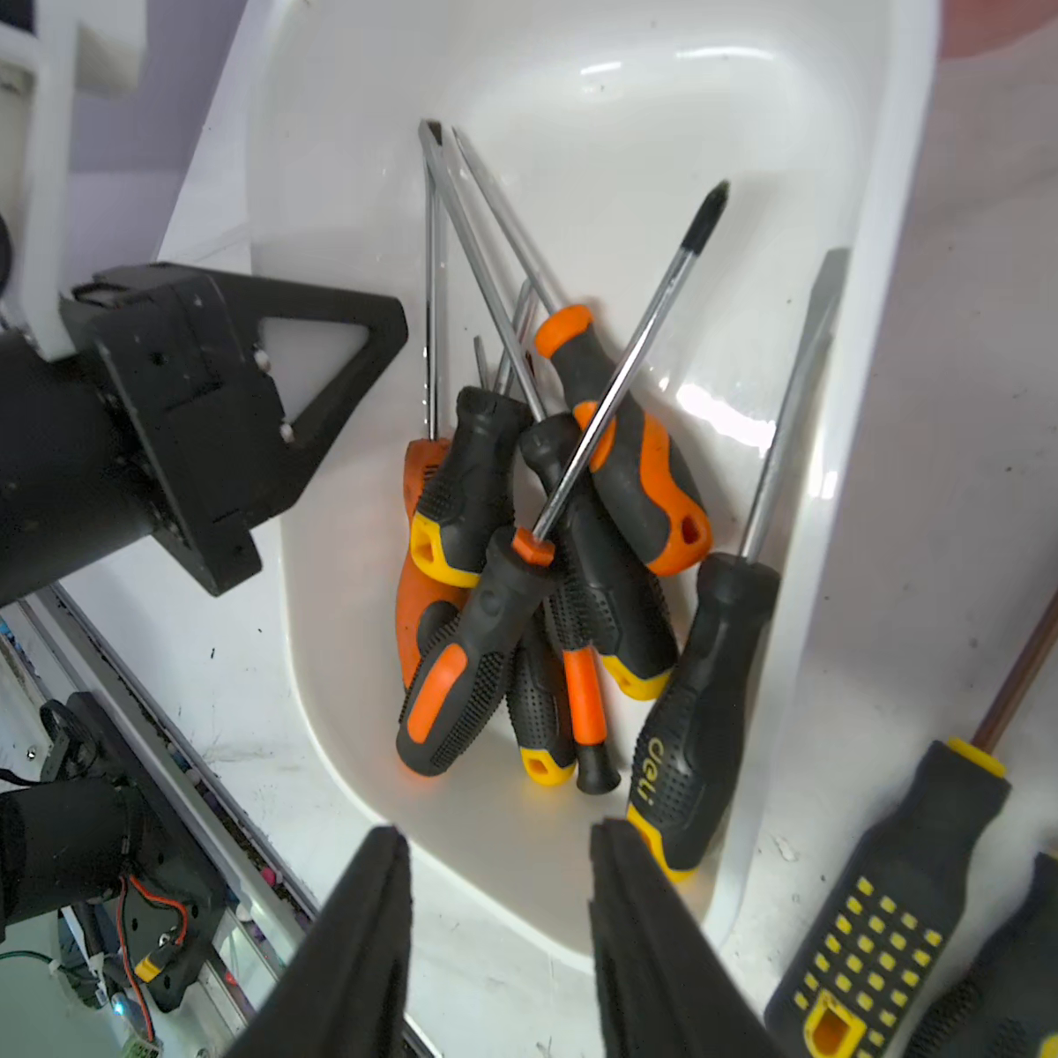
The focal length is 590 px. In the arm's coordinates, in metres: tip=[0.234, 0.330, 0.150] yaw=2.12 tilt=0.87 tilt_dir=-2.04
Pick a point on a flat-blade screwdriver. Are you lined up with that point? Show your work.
Flat-blade screwdriver: at (1007, 1011)
Going straight down, the gripper lands at: (649, 790)
Error right in the image ≈ 0.072 m
Error up in the image ≈ -0.045 m
Image right, in the arm's axes = (cos(yaw), sin(yaw)) = (cos(2.12), sin(2.12)) = (-0.522, 0.853)
Image up, in the arm's axes = (-sin(yaw), cos(yaw)) = (-0.853, -0.522)
Move = error right × image right + error up × image up = 0.072 × (-0.522, 0.853) + (-0.045) × (-0.853, -0.522) = (0.001, 0.085) m
Goal = tip + move = (0.234, 0.330) + (0.001, 0.085) = (0.235, 0.415) m
Distance to move = √(0.001² + 0.085²) = 0.085 m
Lined up (within 0.02 m)? 0.085 ≥ 0.02, so no
